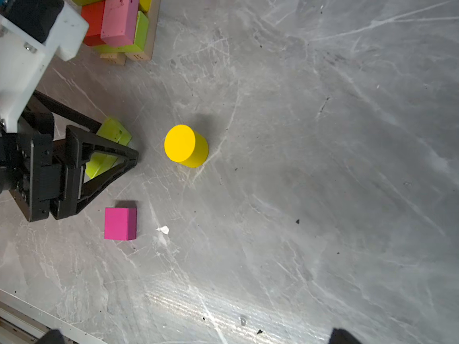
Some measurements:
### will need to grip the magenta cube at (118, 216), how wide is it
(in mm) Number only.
32

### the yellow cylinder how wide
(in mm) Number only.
39

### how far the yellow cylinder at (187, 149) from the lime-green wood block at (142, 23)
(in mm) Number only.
134

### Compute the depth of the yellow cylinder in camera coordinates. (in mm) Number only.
222

